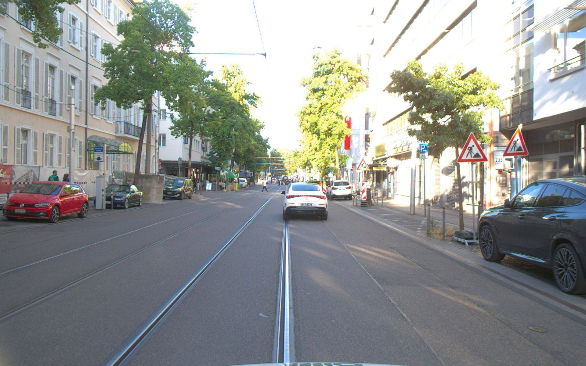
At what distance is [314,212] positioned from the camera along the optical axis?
18.9 m

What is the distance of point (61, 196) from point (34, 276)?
12034 mm

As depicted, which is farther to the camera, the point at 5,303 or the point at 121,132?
the point at 121,132

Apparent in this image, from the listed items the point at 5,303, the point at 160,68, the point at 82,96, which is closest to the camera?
the point at 5,303

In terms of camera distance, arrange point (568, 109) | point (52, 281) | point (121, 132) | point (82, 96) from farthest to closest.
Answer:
point (121, 132), point (82, 96), point (568, 109), point (52, 281)

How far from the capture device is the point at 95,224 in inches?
666

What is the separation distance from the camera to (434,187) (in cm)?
3254

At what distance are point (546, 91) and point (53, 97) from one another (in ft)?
87.8

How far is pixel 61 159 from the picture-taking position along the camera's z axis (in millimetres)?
30475

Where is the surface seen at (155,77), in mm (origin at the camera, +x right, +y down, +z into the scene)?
(-9027, -6211, 31273)

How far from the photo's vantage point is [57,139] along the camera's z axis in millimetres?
30005

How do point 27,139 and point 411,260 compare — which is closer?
point 411,260

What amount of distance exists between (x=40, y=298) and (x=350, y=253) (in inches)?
243

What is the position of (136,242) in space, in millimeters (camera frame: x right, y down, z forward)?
(-3944, 1461, 12047)

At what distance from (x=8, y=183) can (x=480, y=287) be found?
75.0 ft

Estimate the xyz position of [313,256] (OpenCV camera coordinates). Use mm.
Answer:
(317, 1496, 10086)

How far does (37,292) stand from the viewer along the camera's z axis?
6605mm

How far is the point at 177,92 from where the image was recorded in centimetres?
2955

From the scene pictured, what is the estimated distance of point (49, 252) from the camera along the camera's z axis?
10.2m

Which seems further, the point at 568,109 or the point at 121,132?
the point at 121,132

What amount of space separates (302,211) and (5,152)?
51.8ft

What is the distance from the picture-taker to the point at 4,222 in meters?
17.3

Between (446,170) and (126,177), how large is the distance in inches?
999
